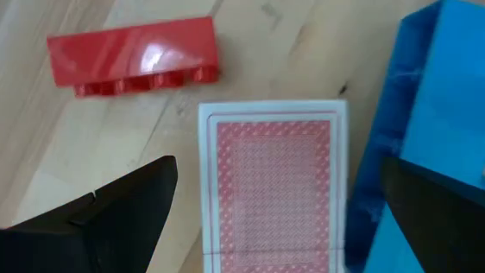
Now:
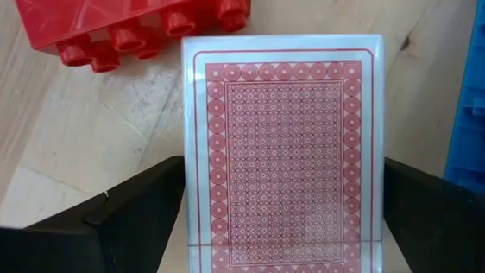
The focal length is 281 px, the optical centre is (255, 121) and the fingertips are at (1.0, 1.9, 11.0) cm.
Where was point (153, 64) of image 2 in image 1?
[145, 93]
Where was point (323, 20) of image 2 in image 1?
[280, 69]
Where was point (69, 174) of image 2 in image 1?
[77, 179]
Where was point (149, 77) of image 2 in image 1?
[143, 103]
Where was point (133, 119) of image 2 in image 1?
[129, 137]
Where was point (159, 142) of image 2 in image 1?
[149, 155]
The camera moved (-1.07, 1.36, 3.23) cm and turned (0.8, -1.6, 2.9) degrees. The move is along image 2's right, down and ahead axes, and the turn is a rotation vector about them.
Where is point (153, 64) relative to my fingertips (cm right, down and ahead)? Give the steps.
In image 1: (145, 93)
Lens distortion: small
With the camera's turn undone = (145, 93) rotated by (-0.8, 1.6, -2.9) degrees = (153, 103)
Parallax in y = 103 - 64 = 39 px
Pixels from centre = 103 - 121 = -18 px
Depth = (focal length * move down - pixels from centre * move ahead) / parallax = (281 * 1.36 - (-18) * 3.23) / 39 = (382.16 - (-58.14)) / 39 = 440.3 / 39 = 11.3 cm
Right of the camera = (x - centre x) * depth / focal length = (153 - 255) * 11.3 / 281 = -4.1 cm
Down from the camera = (y - centre y) * depth / focal length = (64 - 121) * 11.3 / 281 = -2.3 cm
From the fingertips = (right, down, depth) - fingertips = (-4.1, -2.3, 11.3) - (1.0, 1.9, 11.0) = (-5.1, -4.2, 0.3) cm
Between the fingers? no
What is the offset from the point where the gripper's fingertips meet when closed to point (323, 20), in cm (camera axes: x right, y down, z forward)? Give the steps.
In image 1: (280, 69)
Lens distortion: small
With the camera's turn undone = (280, 69) rotated by (-0.8, 1.6, -2.9) degrees = (285, 72)
Parallax in y = 72 - 20 = 52 px
Pixels from centre = 72 - 121 = -49 px
Depth = (focal length * move down - pixels from centre * move ahead) / parallax = (281 * 1.36 - (-49) * 3.23) / 52 = (382.16 - (-158.27)) / 52 = 540.43 / 52 = 10.4 cm
Right of the camera = (x - centre x) * depth / focal length = (323 - 255) * 10.4 / 281 = 2.5 cm
Down from the camera = (y - centre y) * depth / focal length = (20 - 121) * 10.4 / 281 = -3.7 cm
From the fingertips = (right, down, depth) - fingertips = (2.5, -3.7, 10.4) - (1.0, 1.9, 11.0) = (1.5, -5.6, -0.6) cm
Between the fingers? no
